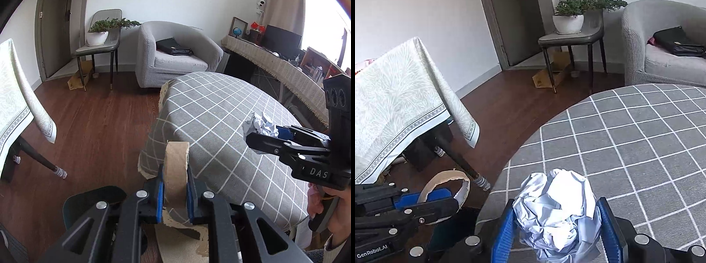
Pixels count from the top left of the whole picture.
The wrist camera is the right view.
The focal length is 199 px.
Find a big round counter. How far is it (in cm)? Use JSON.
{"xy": [702, 159], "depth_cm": 17.6}
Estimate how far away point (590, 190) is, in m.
0.105
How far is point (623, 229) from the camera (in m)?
0.086
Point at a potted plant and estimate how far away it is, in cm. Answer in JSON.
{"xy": [570, 14], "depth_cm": 104.5}
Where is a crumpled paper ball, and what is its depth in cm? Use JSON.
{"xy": [557, 220], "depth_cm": 9.2}
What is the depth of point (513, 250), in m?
0.148
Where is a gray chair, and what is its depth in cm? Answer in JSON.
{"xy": [593, 28], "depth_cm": 122.8}
